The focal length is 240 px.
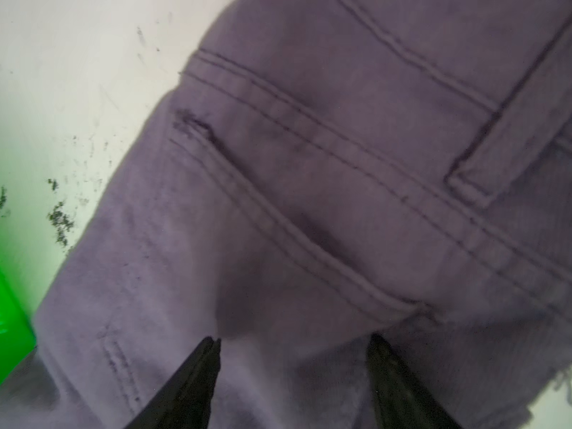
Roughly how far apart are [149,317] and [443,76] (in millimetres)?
152

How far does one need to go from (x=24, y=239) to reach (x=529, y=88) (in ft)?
1.091

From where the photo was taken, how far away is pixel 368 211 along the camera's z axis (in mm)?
93

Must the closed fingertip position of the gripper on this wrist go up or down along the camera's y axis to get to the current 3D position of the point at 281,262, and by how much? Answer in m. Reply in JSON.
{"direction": "up", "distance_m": 0.031}

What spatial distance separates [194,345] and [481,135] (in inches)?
5.47

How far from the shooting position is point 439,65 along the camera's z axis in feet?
0.261

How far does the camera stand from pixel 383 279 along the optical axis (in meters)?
0.093

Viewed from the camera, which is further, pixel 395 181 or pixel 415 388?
pixel 395 181

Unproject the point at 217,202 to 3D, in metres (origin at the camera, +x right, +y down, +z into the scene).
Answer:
(-0.030, -0.005, 0.106)

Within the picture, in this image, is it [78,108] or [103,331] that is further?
[78,108]

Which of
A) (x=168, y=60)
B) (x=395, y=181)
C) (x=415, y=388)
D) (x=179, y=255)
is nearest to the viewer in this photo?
(x=415, y=388)

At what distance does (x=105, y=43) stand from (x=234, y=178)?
0.159 meters

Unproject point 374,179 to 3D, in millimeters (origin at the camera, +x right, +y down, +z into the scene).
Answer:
(34, -12, 91)

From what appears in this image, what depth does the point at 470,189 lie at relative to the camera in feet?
0.262

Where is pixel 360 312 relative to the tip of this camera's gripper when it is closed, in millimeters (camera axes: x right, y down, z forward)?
(27, -13, 1)

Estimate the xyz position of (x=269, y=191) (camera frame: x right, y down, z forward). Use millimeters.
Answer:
(-7, -9, 101)

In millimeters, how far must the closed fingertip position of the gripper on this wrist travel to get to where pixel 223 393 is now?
45

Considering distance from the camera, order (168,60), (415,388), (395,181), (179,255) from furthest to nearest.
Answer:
1. (168,60)
2. (179,255)
3. (395,181)
4. (415,388)

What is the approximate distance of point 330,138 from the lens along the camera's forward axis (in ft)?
0.307

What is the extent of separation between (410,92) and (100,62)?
0.206 metres

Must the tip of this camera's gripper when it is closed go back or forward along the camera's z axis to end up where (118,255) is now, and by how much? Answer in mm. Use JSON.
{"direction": "forward", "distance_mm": 21}

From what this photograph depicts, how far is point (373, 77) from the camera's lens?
0.284 ft

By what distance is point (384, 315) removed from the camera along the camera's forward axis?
0.094 m

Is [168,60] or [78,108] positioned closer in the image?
[168,60]

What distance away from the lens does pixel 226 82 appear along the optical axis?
10.8 centimetres

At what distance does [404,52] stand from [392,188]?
0.045m

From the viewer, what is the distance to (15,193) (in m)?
0.214
